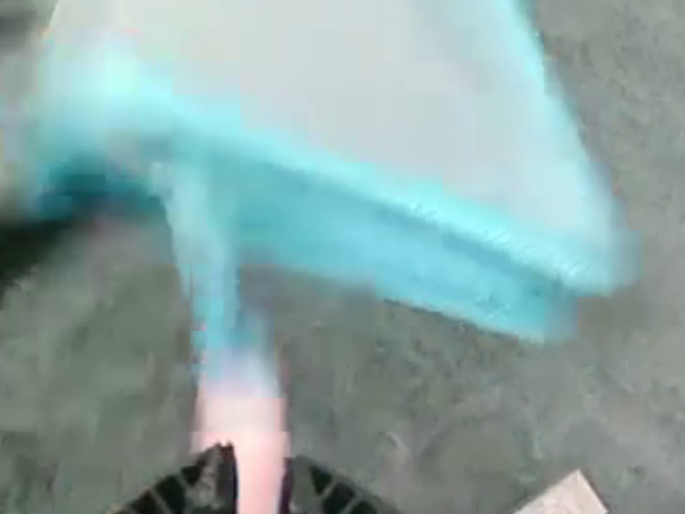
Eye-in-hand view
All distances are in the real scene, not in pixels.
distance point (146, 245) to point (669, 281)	17 centimetres
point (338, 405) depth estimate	29 centimetres
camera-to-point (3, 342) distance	28 centimetres
